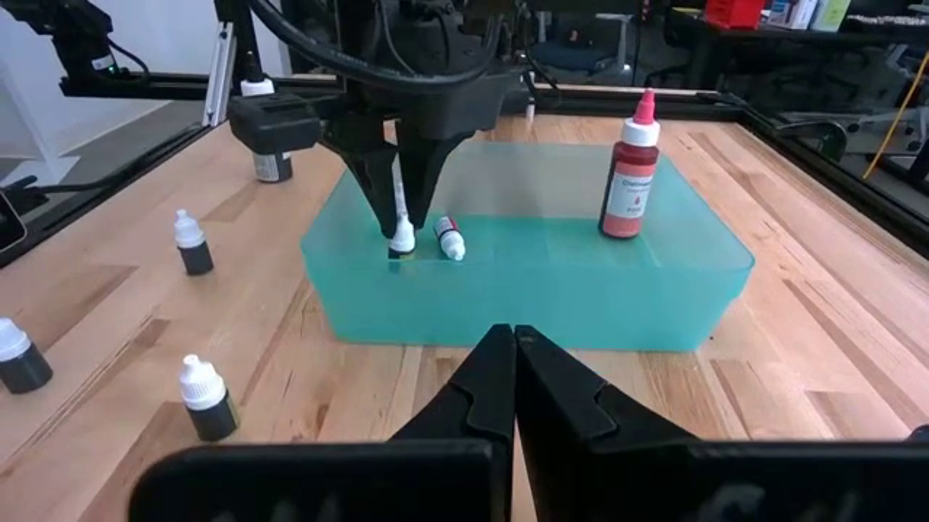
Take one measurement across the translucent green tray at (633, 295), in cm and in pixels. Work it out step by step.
Physical span ~ 25.0 cm
Opposite edges: (304, 239), (748, 250)
Apparent span = sqrt((748 - 304)**2 + (250 - 239)**2) = 444 px
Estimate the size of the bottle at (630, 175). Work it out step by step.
Physical span ~ 11.7 cm
Opposite edges: (618, 237), (648, 89)
Apparent span = sqrt((648 - 618)**2 + (237 - 89)**2) = 151 px
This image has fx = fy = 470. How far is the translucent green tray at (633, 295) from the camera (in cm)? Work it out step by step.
Depth = focal length * physical span / apparent span = 470 * 25.0 / 444 = 26.5 cm
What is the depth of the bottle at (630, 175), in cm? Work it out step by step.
Depth = focal length * physical span / apparent span = 470 * 11.7 / 151 = 36.4 cm
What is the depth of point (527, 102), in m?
0.687
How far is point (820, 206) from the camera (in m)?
0.468
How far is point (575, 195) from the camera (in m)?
0.415
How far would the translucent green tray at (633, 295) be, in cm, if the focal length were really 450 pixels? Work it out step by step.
Depth = focal length * physical span / apparent span = 450 * 25.0 / 444 = 25.3 cm
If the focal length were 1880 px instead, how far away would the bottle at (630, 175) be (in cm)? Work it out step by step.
Depth = focal length * physical span / apparent span = 1880 * 11.7 / 151 = 145.7 cm
